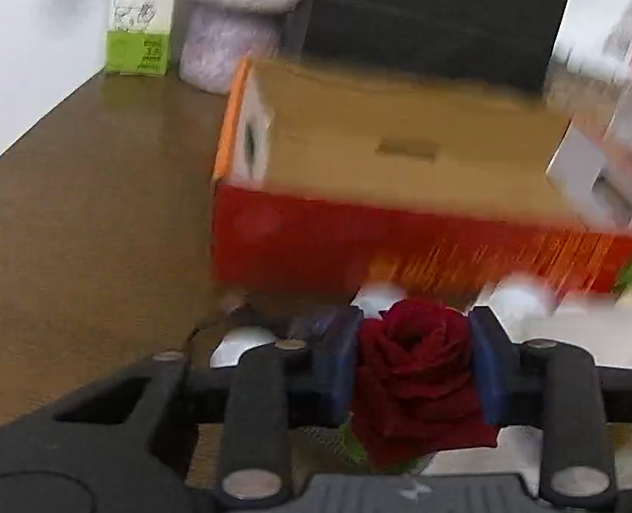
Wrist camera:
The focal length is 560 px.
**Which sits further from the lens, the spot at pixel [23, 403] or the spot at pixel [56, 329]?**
The spot at pixel [56, 329].

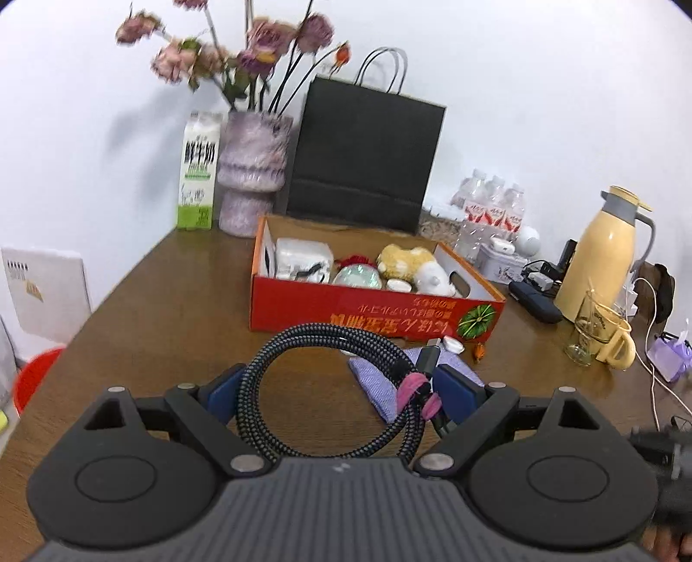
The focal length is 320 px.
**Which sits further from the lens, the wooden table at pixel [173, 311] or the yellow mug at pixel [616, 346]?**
The yellow mug.

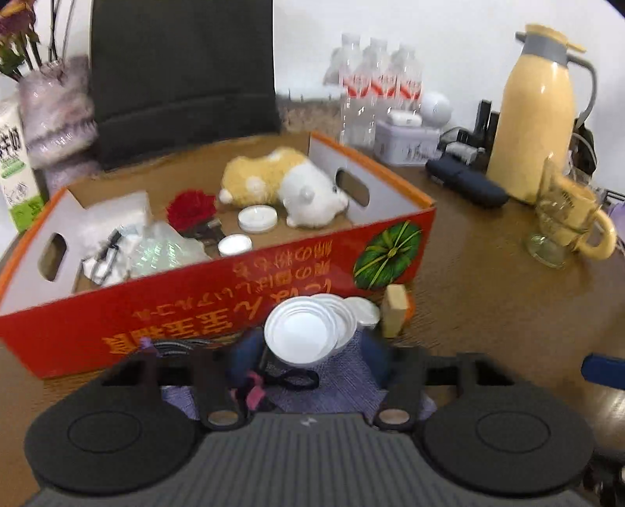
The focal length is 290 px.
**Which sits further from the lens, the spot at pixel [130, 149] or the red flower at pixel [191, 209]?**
The spot at pixel [130, 149].

